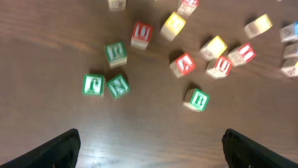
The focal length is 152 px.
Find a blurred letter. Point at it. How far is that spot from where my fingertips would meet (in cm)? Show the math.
Where the fingertips would meet: pixel (148, 137), depth ≈ 9.5 cm
Blurred letter: pixel (115, 54), depth ≈ 24.4 cm
Forward = object depth - fingertip depth = 24.4 - 9.5 = 14.9 cm
Right of the fingertips ≈ -5.4 cm
Down from the fingertips ≈ -8.2 cm
Distance = √(forward² + right² + down²) = √(14.9² + (-5.4)² + (-8.2)²) = 17.8 cm
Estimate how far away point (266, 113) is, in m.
0.328
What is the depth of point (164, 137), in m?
0.279
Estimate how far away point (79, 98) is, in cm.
25.6
